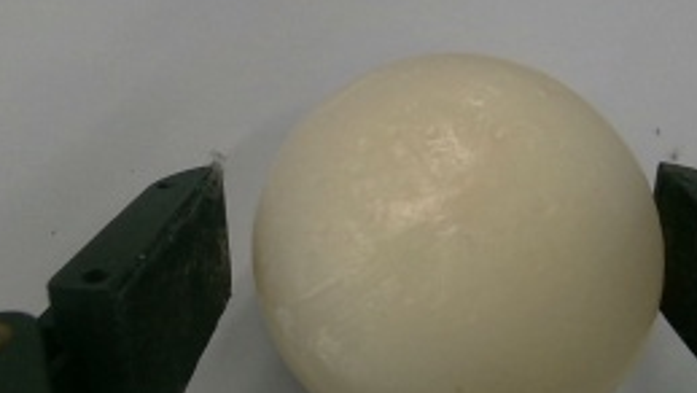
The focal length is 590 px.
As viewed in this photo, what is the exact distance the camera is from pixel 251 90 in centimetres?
14.0

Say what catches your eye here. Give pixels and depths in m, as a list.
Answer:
- round ball [458,254]: 0.087 m

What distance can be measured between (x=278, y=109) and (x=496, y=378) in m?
0.080

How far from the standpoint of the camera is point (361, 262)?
0.290 ft

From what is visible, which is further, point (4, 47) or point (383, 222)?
point (4, 47)

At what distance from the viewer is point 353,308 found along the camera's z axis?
0.087 metres

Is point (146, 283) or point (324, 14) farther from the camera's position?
point (324, 14)

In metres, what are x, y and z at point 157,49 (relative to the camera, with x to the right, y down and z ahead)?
(-0.047, -0.036, 0.145)

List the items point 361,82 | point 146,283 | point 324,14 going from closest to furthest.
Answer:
point 146,283, point 361,82, point 324,14

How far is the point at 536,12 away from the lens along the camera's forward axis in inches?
5.68

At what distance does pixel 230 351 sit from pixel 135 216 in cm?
4.7

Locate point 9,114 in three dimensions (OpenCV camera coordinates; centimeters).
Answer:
(-8.0, -2.0, 14.1)

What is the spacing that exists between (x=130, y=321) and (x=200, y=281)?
0.018m

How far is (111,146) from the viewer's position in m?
0.136

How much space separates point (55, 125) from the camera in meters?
0.139

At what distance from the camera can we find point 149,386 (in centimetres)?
7.2

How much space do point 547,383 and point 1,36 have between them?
149 millimetres

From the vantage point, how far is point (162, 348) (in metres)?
0.075
